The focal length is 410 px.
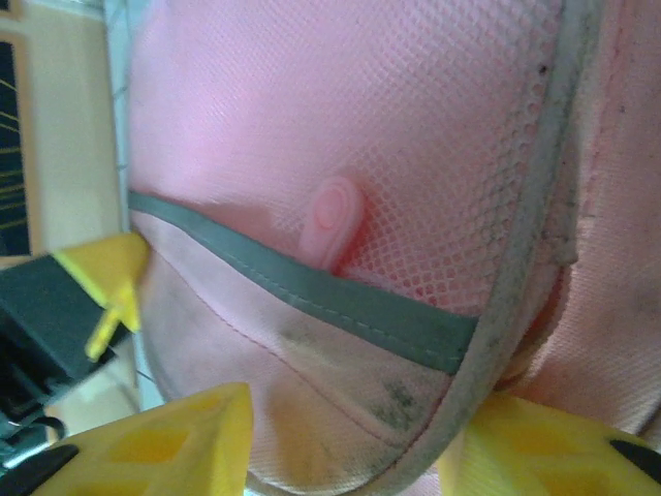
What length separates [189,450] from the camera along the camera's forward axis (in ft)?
0.21

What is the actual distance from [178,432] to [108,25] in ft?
2.26

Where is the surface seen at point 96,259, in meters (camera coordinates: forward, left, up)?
(0.191, 0.110, -0.004)

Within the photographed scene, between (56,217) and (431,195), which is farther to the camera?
(56,217)

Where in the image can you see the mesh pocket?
(341, 114)

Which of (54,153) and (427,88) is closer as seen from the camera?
(427,88)

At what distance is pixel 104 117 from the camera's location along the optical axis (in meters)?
0.65

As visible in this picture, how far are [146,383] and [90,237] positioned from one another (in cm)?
24.4

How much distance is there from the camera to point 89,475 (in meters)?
0.06

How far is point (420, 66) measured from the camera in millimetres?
88

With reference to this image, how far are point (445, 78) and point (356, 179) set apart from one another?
0.100 feet

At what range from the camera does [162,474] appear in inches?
2.26

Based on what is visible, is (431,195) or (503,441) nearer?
(503,441)

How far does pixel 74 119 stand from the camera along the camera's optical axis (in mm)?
625

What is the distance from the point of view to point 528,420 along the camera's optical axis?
0.230 ft

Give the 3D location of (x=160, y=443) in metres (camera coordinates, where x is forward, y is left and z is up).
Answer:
(0.071, 0.030, -0.034)

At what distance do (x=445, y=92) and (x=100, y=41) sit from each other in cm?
75.8

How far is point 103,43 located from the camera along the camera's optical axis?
65.6cm
